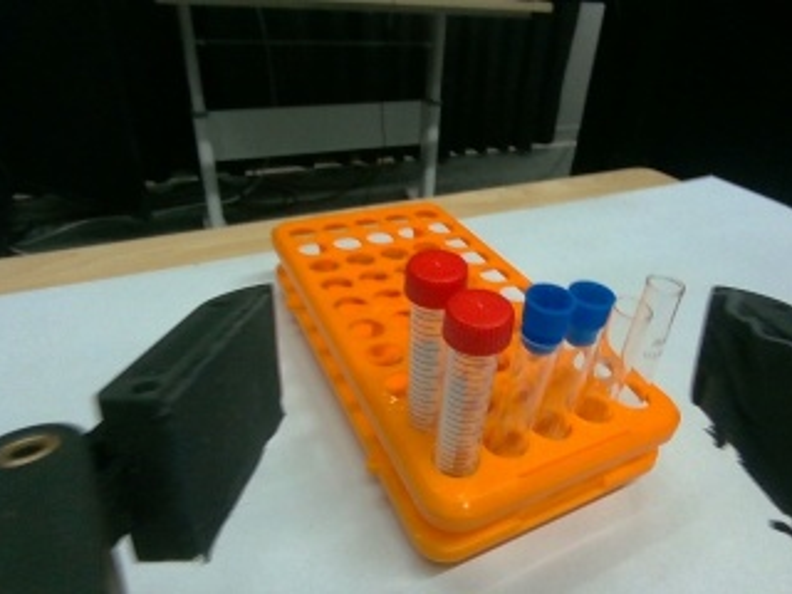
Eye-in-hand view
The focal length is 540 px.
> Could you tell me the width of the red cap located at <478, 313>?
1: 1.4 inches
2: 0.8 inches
2: 0.8 inches
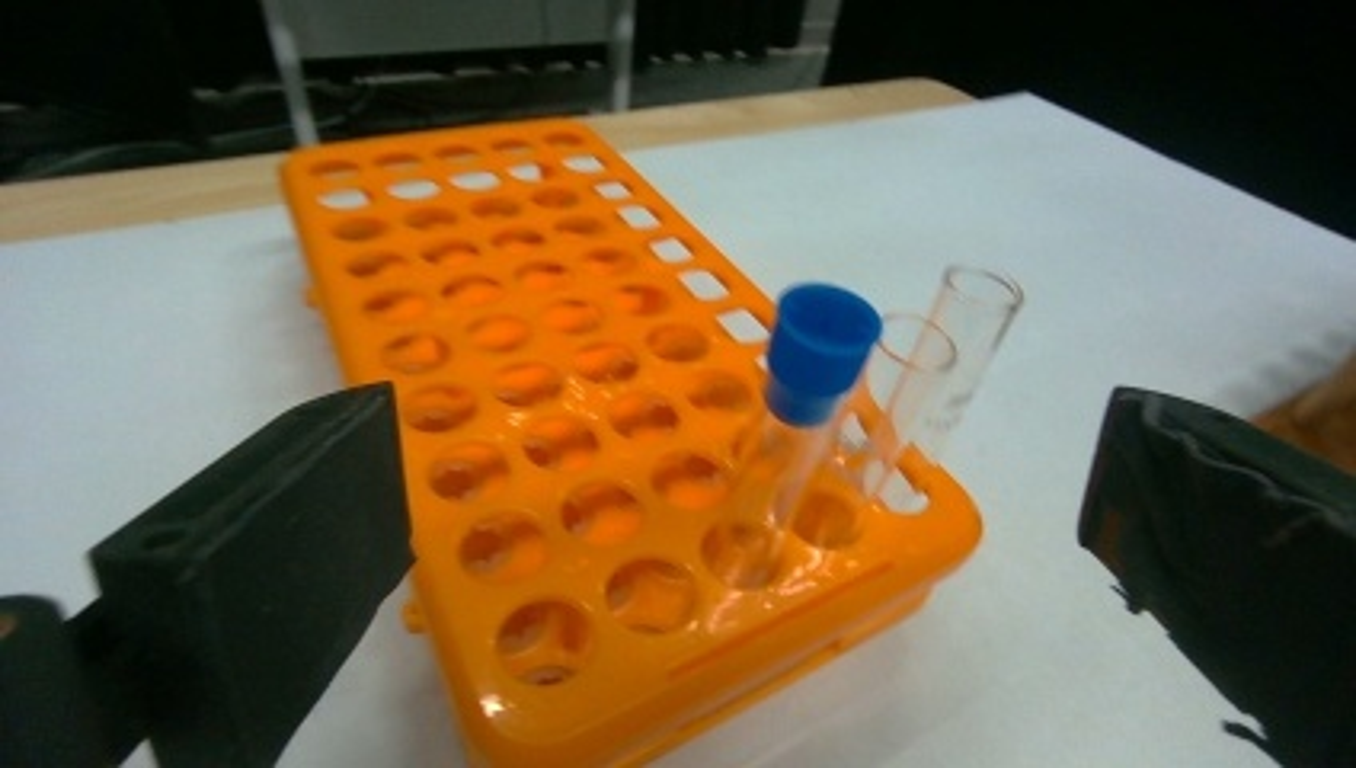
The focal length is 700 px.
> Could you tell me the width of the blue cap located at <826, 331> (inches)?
0.6 inches
